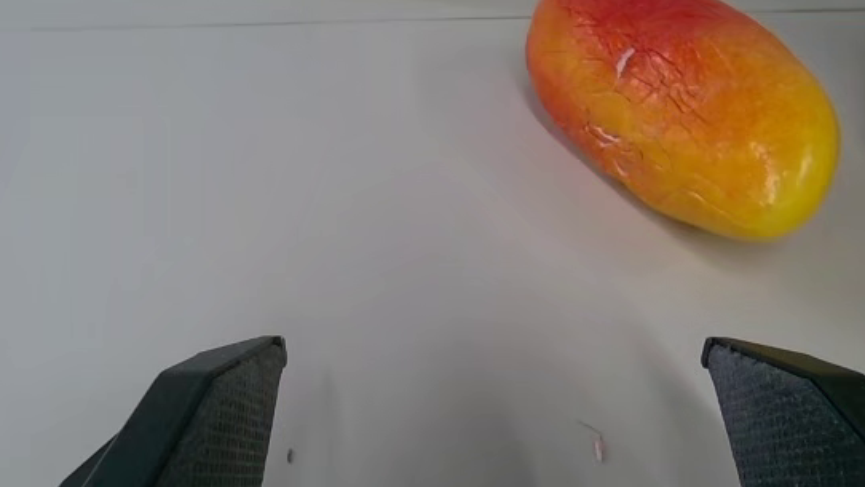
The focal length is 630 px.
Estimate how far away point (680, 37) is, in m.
0.161
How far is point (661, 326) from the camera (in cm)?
15.1
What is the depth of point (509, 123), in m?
0.207
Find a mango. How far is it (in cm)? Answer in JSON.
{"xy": [679, 98], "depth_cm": 15.7}
